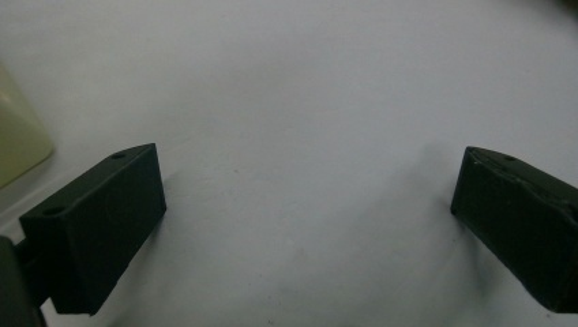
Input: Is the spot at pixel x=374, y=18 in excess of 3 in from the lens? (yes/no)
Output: yes
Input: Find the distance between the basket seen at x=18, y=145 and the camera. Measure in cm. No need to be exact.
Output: It's roughly 9 cm from the lens.
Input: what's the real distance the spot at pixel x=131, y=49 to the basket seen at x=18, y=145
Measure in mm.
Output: Estimated: 55 mm.
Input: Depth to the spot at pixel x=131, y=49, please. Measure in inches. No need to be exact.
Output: 5 in or so.
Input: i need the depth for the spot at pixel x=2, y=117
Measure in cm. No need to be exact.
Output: Close to 8 cm.
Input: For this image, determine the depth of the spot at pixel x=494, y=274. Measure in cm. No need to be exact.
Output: Maybe 9 cm.
